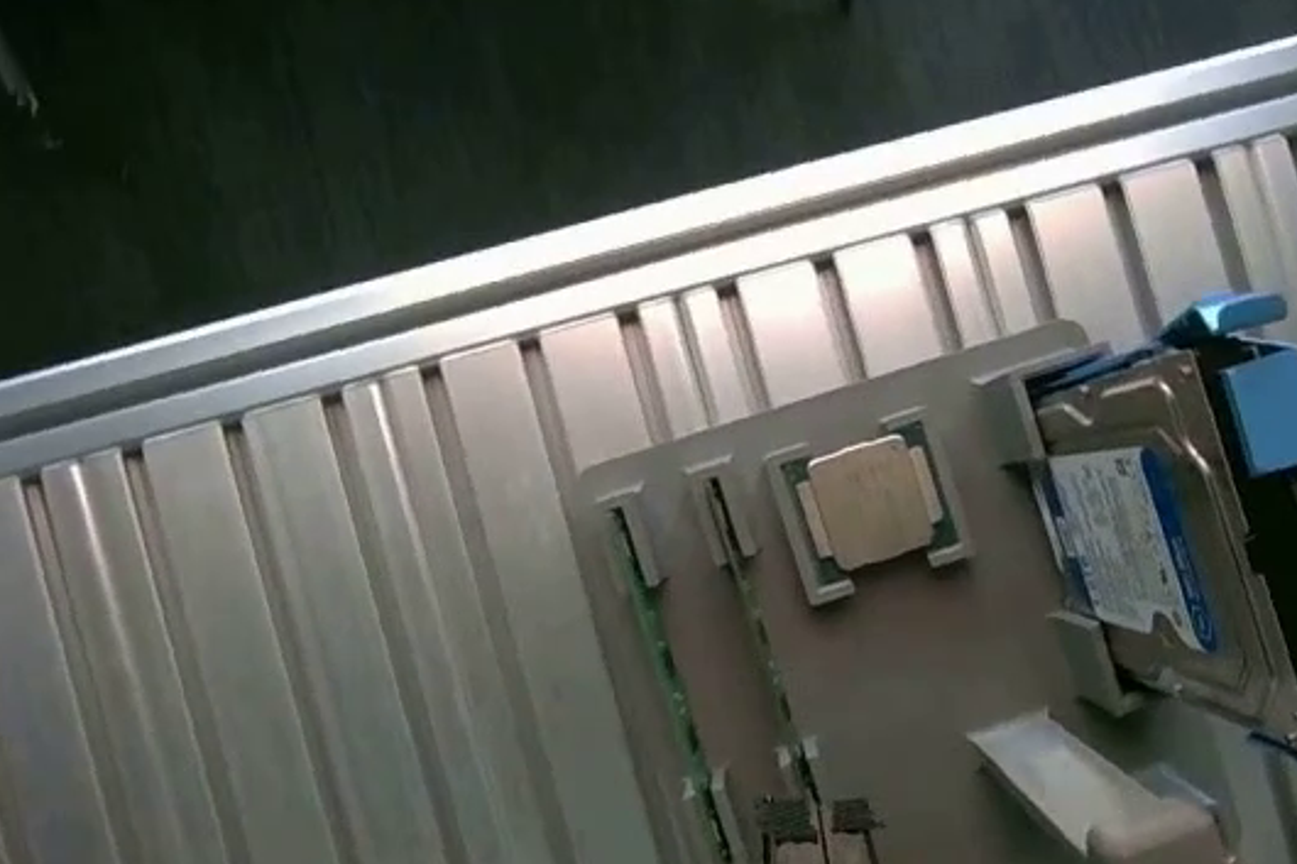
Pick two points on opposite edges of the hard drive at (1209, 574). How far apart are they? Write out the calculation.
True size ≈ 10.3 cm
Edge pixels: (1149, 348), (1249, 726)
Apparent size = √((1249 - 1149)² + (726 - 348)²) = 391 px
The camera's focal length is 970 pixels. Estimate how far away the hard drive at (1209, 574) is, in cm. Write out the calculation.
Depth = focal length × true size / apparent size = 970 × 10.3 / 391 = 25.6 cm
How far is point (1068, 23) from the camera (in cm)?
128.0
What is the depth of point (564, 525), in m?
0.373
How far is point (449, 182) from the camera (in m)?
1.228
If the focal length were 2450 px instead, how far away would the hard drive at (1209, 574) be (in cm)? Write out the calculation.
Depth = focal length × true size / apparent size = 2450 × 10.3 / 391 = 64.5 cm
